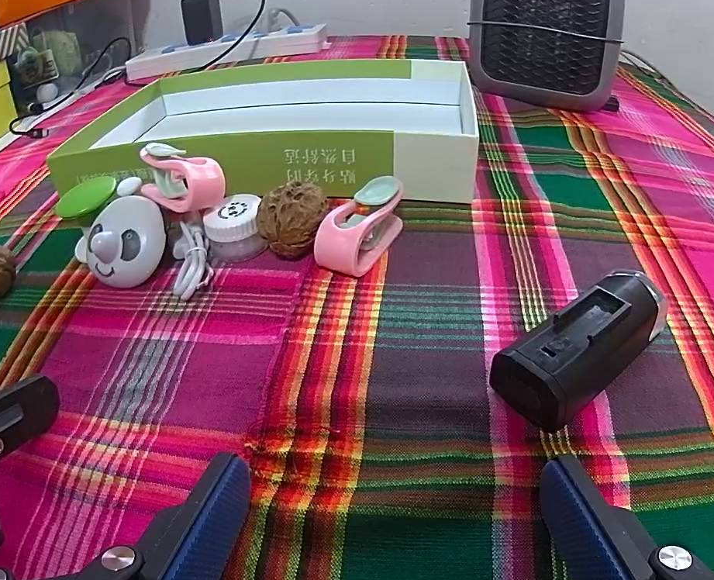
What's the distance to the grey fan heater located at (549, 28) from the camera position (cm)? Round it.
around 29 cm
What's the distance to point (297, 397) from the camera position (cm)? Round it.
around 14 cm
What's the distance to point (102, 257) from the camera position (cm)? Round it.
around 18 cm
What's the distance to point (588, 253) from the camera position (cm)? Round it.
around 19 cm
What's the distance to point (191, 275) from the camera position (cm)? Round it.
around 17 cm
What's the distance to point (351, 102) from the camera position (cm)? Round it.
around 33 cm
